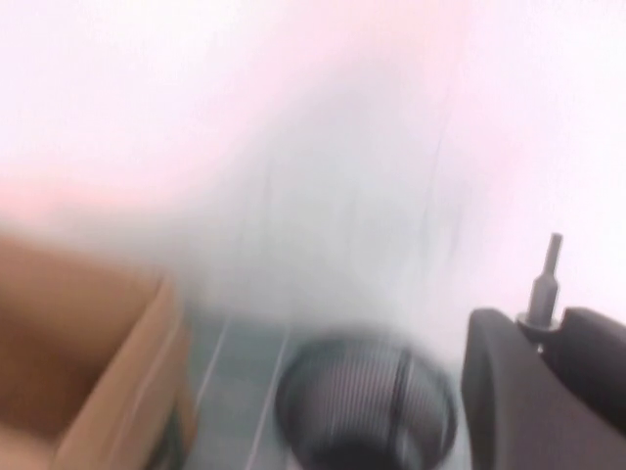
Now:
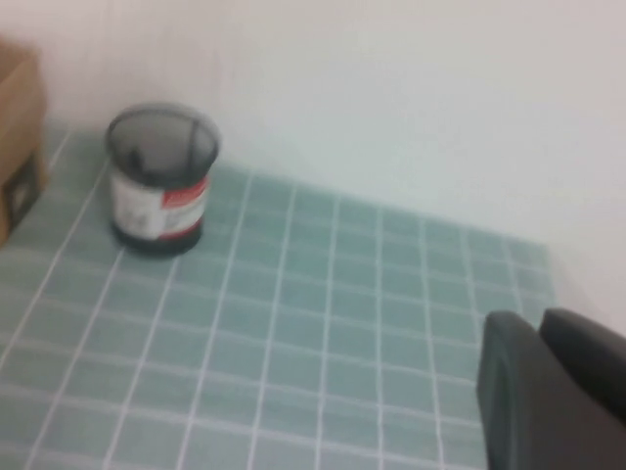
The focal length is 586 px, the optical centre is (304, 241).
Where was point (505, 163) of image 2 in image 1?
out of view
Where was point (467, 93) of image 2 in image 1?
out of view
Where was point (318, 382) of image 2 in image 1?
out of view
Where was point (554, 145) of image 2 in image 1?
out of view
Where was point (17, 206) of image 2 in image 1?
out of view
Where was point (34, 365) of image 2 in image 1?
out of view
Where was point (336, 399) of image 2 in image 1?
out of view
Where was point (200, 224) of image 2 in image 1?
out of view
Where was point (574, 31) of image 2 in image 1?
out of view
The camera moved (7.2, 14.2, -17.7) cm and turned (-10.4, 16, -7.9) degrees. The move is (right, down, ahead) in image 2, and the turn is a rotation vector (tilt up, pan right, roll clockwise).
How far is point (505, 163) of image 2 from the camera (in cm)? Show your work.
Match in image 1: out of view, so can't triangulate
Estimated depth ≈ 61.7 cm
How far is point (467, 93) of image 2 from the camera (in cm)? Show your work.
Match in image 1: out of view, so can't triangulate
Estimated depth ≈ 57.7 cm
